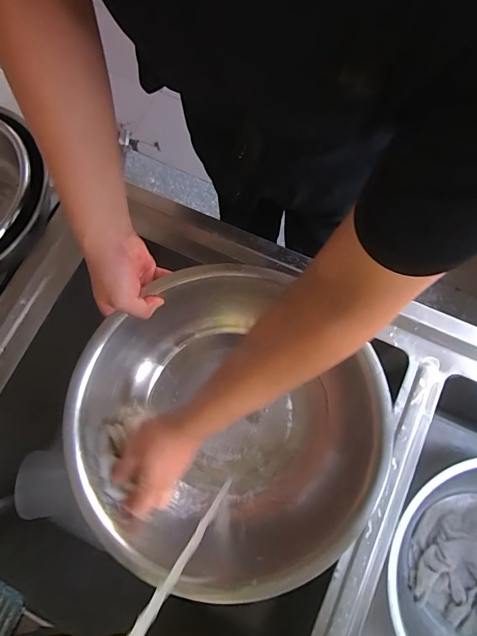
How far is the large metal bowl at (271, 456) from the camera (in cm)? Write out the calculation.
Endpoints: (227, 264), (227, 604)
True size: about 45.8 cm
Size in pixels = 604 - 264 = 340 px
Focal length: about 380 px
Distance = focal length * true size / size in pixels = 380 * 45.8 / 340 = 51.2 cm
